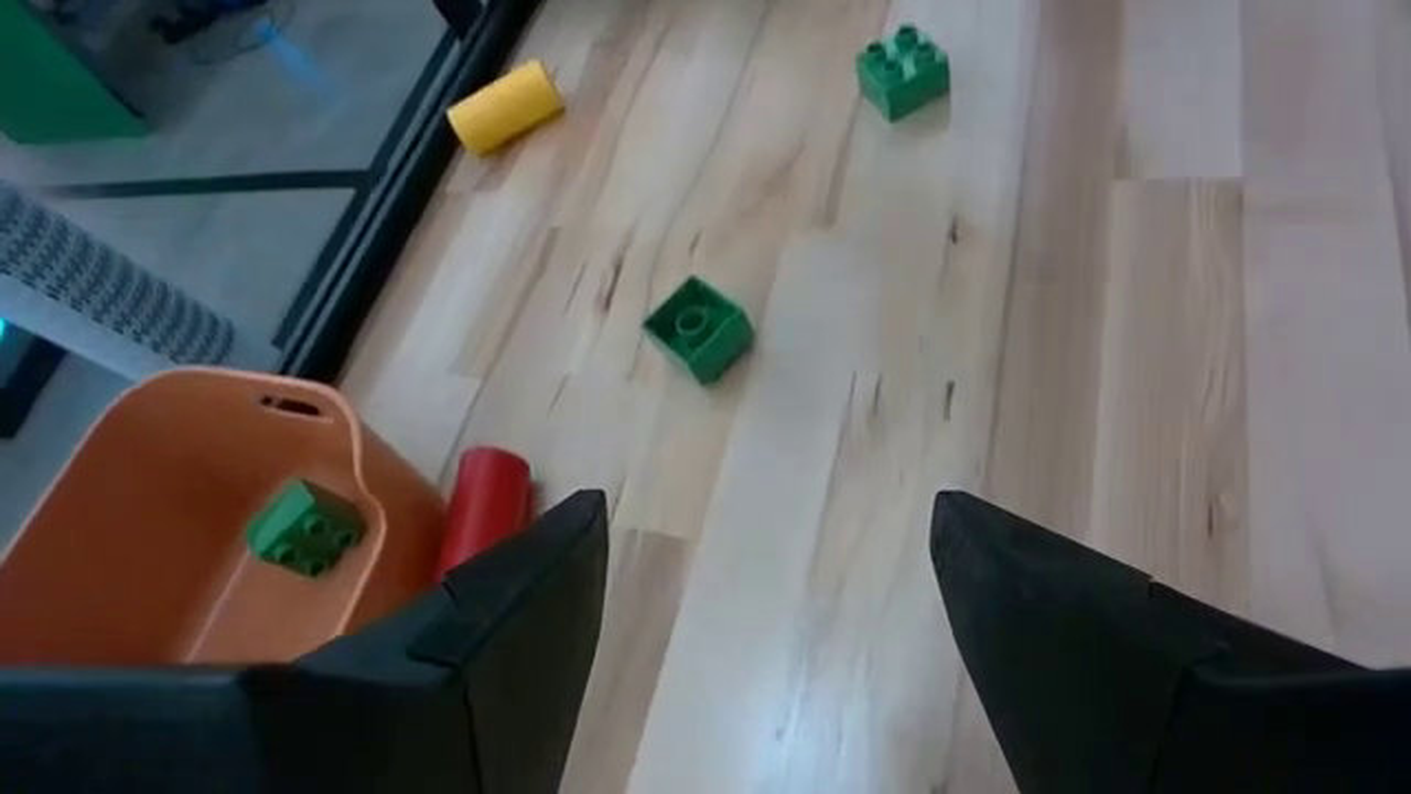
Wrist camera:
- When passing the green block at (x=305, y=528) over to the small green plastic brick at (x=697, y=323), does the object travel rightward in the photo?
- yes
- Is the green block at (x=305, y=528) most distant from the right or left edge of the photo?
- right
